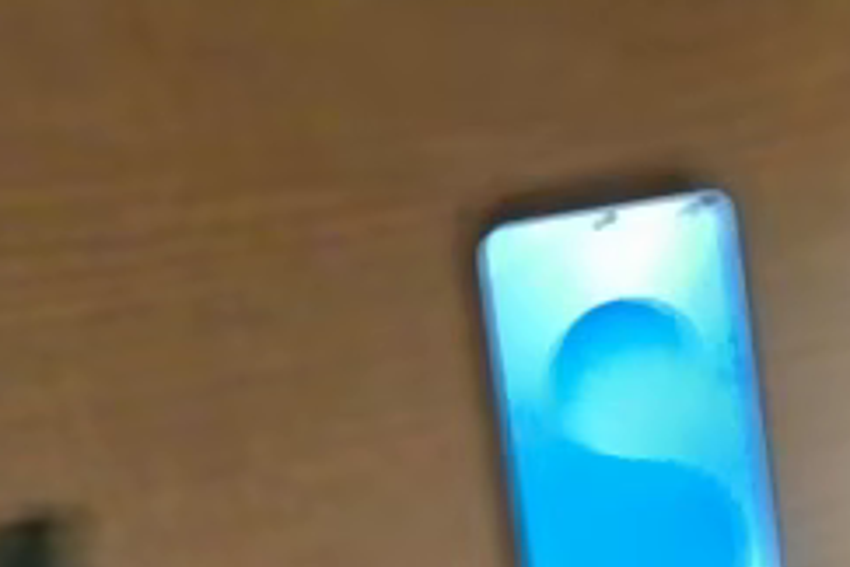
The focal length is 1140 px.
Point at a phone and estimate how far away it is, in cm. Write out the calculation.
Location: (613, 288)
Endpoints: (511, 492), (764, 455)
Span in the image = sqrt((764 - 511)**2 + (492 - 455)**2) = 256 px
Real span ~ 7.5 cm
Depth = focal length * real span / span in the image = 1140 * 7.5 / 256 = 33.4 cm
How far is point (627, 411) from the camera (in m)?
0.32
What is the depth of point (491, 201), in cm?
32.2
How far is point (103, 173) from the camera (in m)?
0.30
